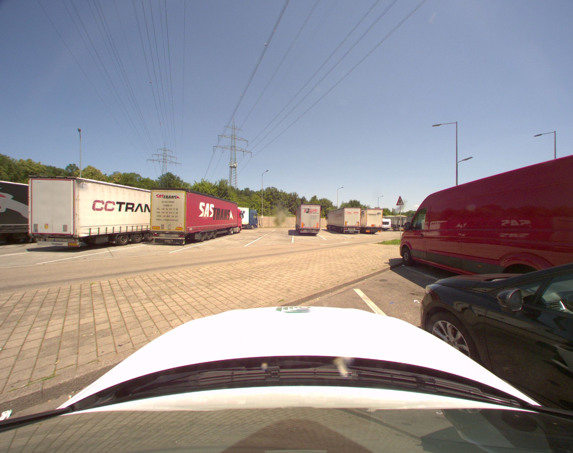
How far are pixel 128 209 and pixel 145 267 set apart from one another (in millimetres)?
9691

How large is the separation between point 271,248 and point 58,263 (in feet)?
32.2

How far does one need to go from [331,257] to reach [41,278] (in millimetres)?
9472

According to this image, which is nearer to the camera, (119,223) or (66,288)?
(66,288)

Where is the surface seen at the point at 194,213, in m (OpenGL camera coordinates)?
(-7.34, 0.87, -16.42)

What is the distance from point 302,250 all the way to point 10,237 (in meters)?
20.4

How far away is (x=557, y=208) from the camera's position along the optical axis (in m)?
3.20

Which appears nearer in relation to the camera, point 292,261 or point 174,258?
point 292,261

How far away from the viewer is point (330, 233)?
3342 centimetres

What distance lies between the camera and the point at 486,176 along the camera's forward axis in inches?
180

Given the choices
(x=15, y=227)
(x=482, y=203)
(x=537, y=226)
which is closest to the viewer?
(x=537, y=226)

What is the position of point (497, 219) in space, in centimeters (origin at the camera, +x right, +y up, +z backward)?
(403, 11, -417)

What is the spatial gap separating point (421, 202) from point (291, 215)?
51.9m

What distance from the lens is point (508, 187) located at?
4.02m

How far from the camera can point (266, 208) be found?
174 feet

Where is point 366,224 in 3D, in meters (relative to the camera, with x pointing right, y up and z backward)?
(11.67, 0.12, -32.85)

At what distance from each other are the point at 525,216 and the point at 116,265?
11.9m

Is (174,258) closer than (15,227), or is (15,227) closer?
(174,258)

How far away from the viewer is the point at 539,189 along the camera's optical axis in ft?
11.4

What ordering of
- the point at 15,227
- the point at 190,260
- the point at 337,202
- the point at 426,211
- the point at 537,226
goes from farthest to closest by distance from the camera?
the point at 337,202, the point at 15,227, the point at 190,260, the point at 426,211, the point at 537,226

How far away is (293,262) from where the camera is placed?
7.88m

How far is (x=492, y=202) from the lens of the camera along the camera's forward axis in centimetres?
436

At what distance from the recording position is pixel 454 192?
218 inches
